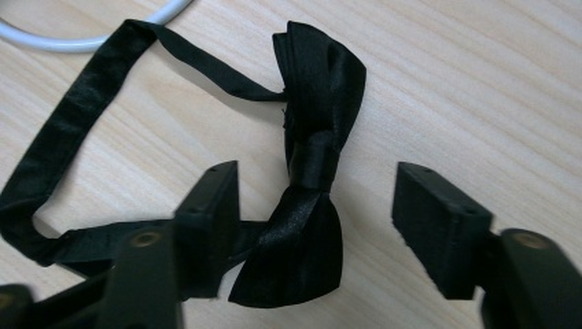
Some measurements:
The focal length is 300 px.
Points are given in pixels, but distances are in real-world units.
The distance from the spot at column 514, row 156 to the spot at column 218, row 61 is 13.2 centimeters.
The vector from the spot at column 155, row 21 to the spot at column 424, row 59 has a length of 11.8 centimeters.
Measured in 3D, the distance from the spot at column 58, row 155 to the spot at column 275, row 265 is 10.5 centimeters.
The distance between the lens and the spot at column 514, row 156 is 12.5 centimeters.
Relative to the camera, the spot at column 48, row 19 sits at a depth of 13.4 centimeters.
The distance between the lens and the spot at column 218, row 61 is 12.8 centimeters.
